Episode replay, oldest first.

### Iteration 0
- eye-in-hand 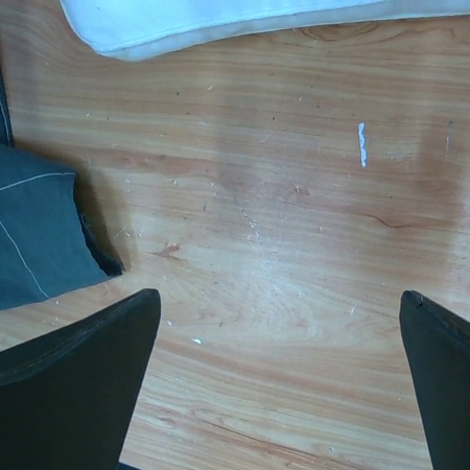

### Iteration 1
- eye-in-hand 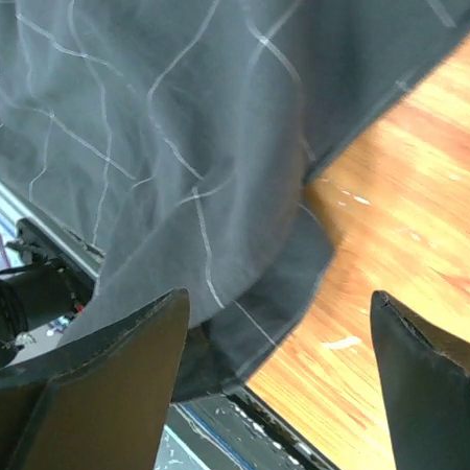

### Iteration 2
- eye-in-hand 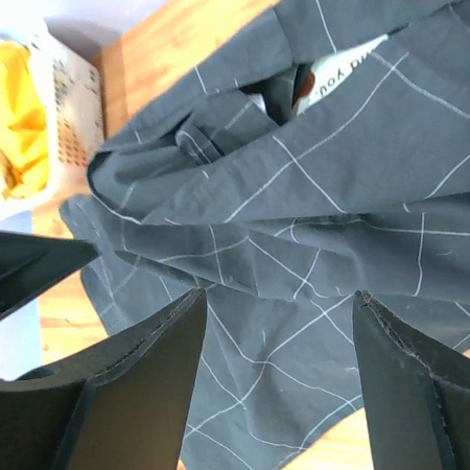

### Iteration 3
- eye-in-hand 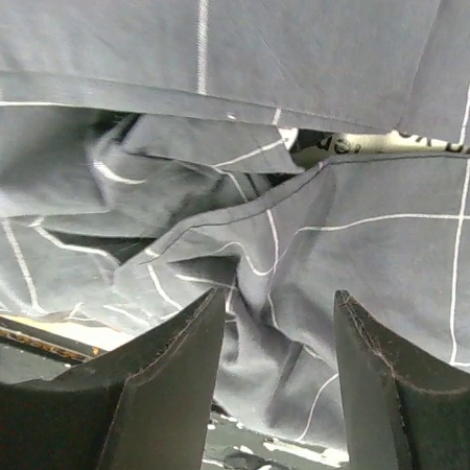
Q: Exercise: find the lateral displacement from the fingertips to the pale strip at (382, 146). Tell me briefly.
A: Roughly 46 mm right.
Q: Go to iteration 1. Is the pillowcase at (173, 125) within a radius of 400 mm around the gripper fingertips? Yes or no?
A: yes
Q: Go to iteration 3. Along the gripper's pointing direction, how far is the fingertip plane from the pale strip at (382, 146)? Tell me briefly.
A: Roughly 75 mm.
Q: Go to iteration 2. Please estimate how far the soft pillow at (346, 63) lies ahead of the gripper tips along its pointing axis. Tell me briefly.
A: 220 mm ahead.
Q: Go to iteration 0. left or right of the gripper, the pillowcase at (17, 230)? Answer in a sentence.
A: It's left for the pillowcase at (17, 230).
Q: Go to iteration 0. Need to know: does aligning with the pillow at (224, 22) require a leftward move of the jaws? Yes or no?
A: yes
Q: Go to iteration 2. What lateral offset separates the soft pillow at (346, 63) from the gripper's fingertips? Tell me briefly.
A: 44 mm right.
